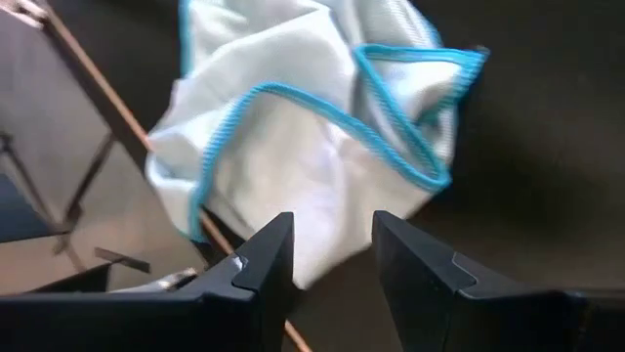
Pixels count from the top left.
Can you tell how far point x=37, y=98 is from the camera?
Roughly 29.5cm.
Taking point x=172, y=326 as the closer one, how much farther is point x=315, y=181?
I'd say 13.3cm.
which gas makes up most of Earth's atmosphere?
Nitrogen
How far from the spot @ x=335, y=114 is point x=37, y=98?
roughly 30.6cm
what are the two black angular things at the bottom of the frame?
They look like the gripper's own fingers.
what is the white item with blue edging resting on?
It's lying on a dark tabletop, partly over the edge.
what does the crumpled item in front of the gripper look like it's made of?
Soft woven fabric
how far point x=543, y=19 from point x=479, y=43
~2.5cm
